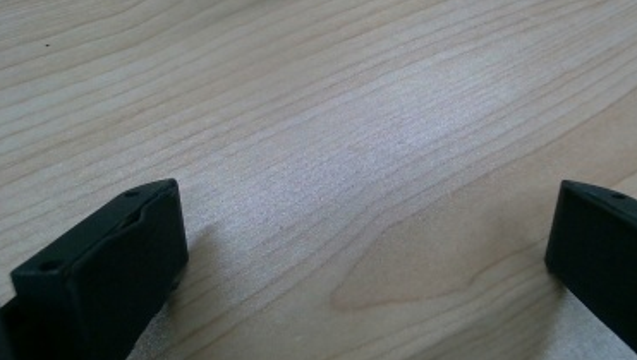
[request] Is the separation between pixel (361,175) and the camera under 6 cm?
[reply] no
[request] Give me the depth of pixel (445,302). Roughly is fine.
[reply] 9 cm
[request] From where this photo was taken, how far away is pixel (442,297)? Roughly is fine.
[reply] 9 cm
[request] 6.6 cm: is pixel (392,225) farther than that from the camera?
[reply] yes
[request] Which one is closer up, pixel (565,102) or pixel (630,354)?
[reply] pixel (630,354)
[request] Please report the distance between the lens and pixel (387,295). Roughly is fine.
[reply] 9 cm
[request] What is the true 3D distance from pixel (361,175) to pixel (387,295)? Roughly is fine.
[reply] 3 cm
